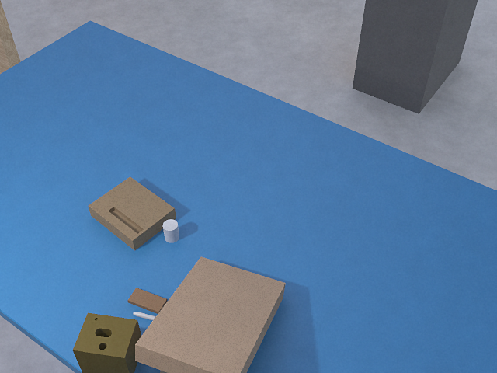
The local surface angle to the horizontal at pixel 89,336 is 0°.
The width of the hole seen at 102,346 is 13 millimeters.
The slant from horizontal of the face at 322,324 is 0°.
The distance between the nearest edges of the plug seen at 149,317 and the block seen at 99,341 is 45 millimeters.
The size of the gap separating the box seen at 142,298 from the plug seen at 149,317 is 8 millimeters.
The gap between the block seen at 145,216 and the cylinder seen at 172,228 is 15 millimeters.
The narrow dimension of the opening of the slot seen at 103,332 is 15 millimeters.
